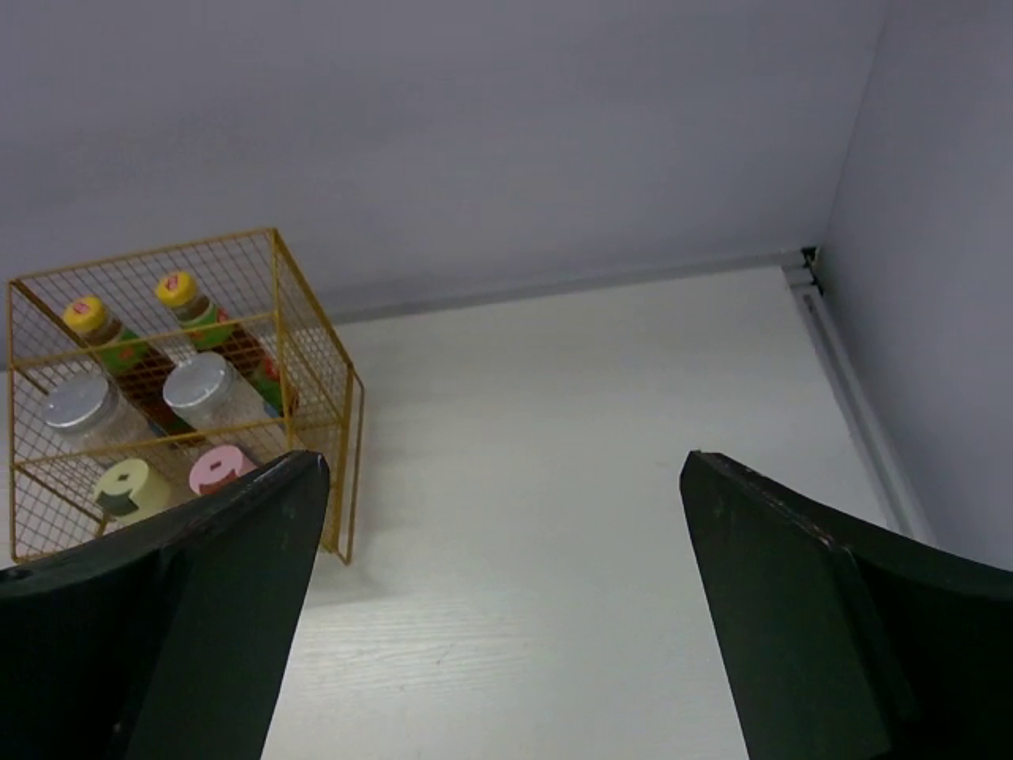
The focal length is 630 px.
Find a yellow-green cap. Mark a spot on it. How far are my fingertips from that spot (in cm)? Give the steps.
Where the fingertips would meet: at (501, 464), depth ≈ 14.9 cm
Yellow-green cap: at (178, 288), depth ≈ 52.2 cm
Ahead = object depth - fingertip depth = 52.2 - 14.9 = 37.3 cm
Right of the fingertips ≈ -27.2 cm
Down from the fingertips ≈ -9.5 cm
Total distance = √(ahead² + right² + down²) = √(37.3² + (-27.2)² + (-9.5)²) = 47.1 cm
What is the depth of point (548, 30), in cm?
54.9
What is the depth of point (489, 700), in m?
0.49
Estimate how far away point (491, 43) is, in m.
0.56
